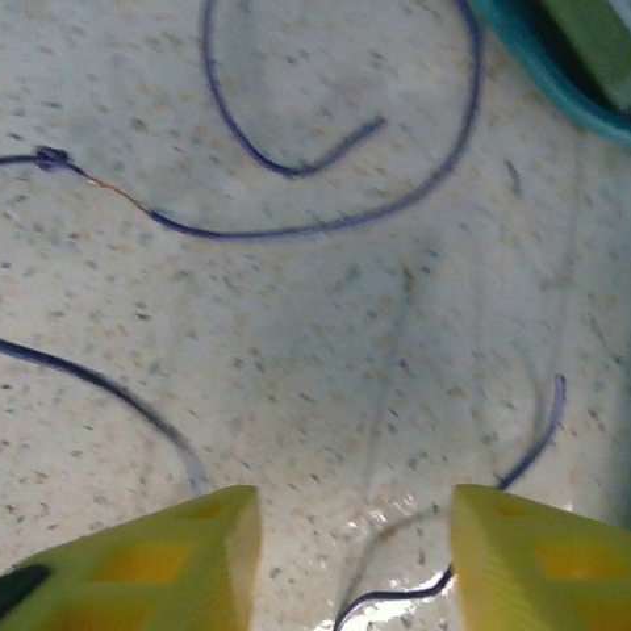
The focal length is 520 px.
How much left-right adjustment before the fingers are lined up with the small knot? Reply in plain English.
About 7.2 centimetres to the left.

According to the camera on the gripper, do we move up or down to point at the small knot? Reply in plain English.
It has to go up to point at the small knot.

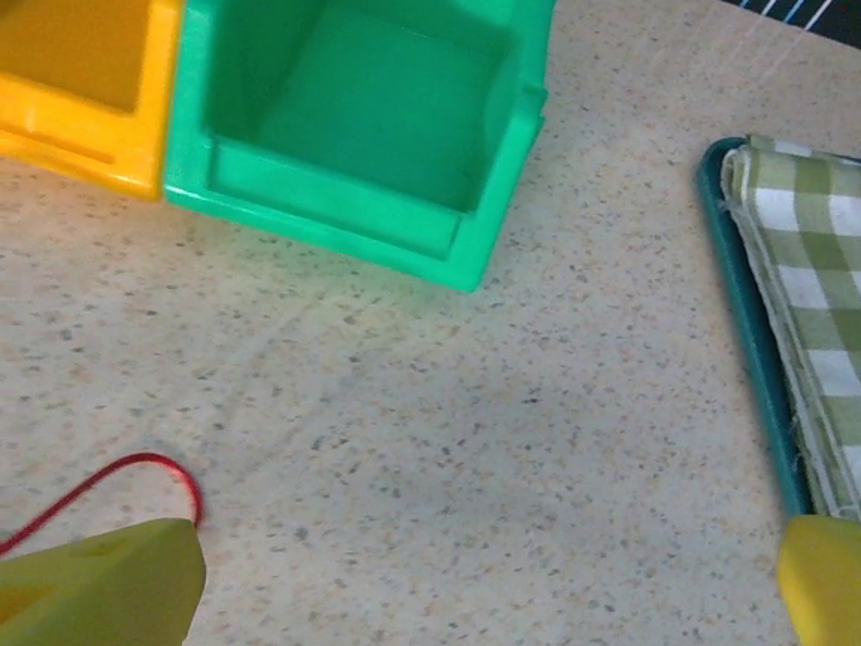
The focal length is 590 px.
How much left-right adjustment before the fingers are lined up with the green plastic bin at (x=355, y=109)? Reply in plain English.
About 6.4 centimetres to the left.

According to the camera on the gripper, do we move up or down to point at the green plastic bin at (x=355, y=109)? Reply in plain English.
It has to go up to point at the green plastic bin at (x=355, y=109).

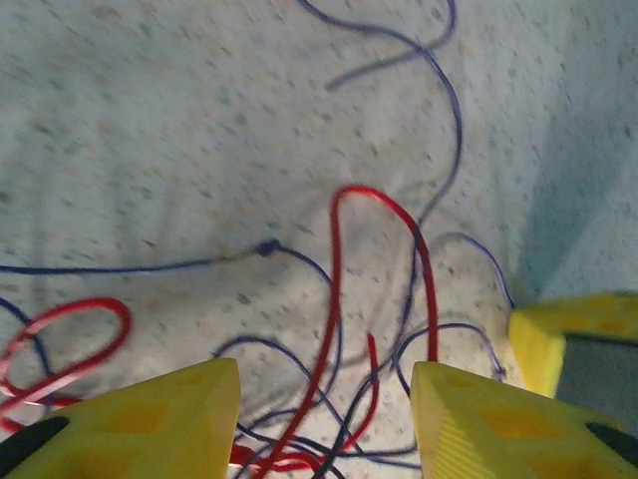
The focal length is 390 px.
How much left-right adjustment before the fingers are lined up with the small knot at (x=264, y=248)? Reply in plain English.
About 2.0 centimetres to the left.

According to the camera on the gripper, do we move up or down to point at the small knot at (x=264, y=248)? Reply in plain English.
It has to go up to point at the small knot at (x=264, y=248).

